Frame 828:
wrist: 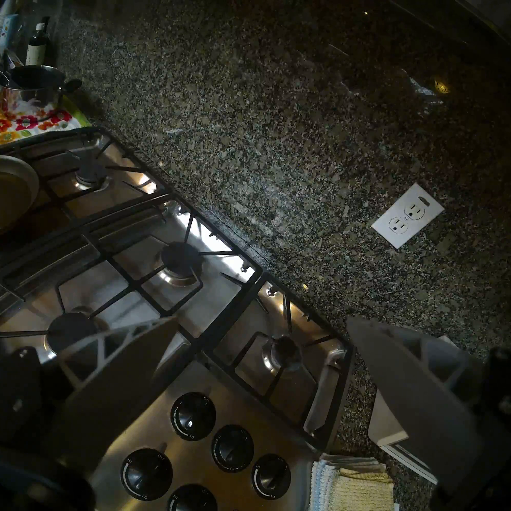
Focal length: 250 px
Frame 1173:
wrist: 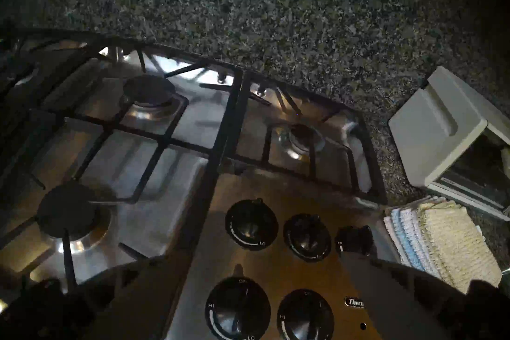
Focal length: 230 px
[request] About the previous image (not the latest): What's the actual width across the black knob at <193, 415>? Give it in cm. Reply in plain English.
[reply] I'd put it at 6.6 cm.
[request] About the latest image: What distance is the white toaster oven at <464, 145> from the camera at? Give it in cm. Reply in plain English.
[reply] 33.6 cm or so.
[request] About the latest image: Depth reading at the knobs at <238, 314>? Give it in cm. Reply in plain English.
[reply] Somewhere near 22.0 cm.
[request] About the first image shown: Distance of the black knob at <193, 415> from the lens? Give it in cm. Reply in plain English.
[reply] The black knob at <193, 415> sits about 34.0 cm away.
